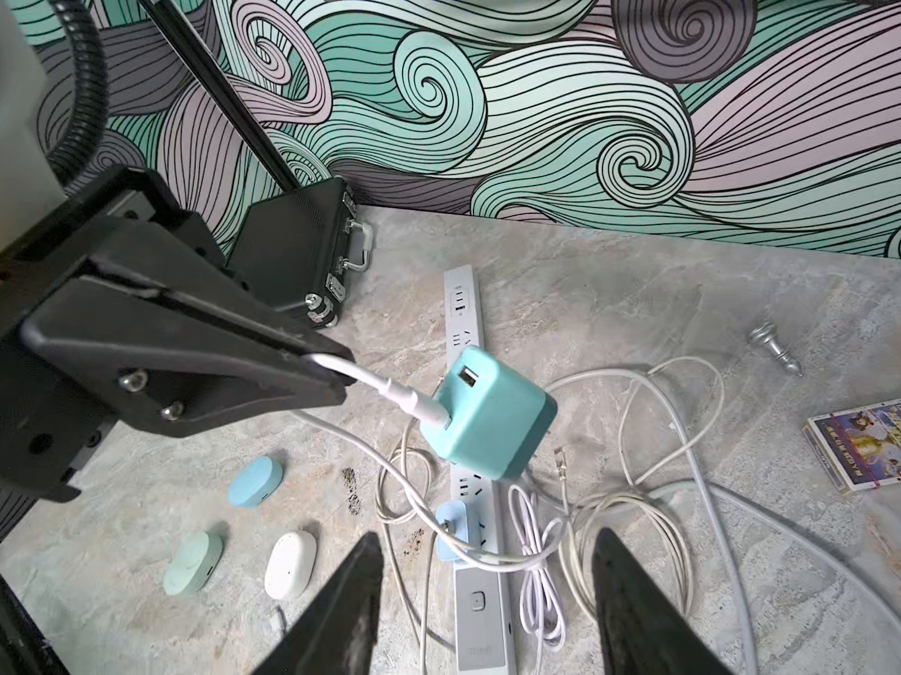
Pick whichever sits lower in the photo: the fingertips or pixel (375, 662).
pixel (375, 662)
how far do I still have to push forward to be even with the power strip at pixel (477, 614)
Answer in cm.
12.3
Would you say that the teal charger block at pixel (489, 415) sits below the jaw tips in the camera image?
no
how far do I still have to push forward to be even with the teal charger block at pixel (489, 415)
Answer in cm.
5.3
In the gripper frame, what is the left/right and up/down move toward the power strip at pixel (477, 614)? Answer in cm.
left 0.2, down 24.9
